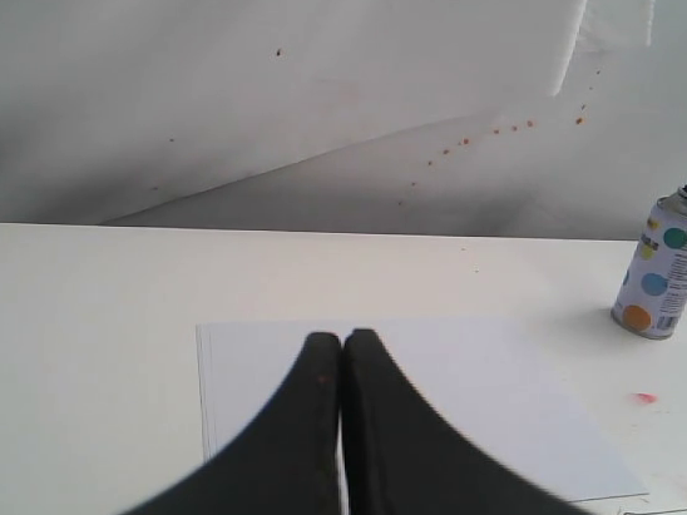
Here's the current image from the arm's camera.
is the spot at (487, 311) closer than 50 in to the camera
Yes.

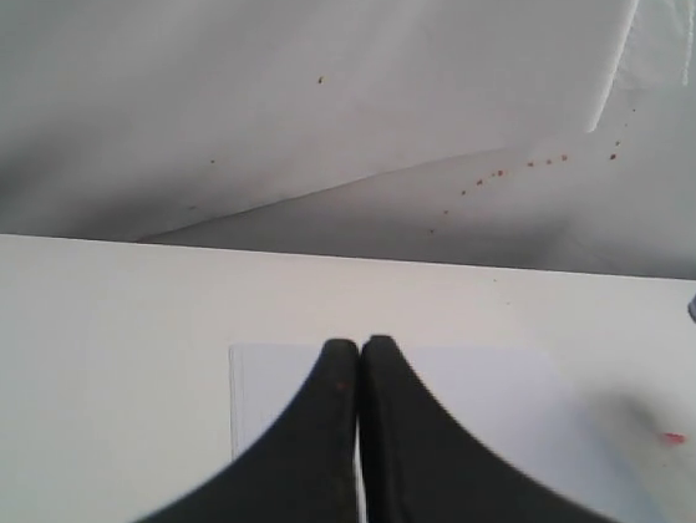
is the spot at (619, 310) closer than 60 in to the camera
Yes.

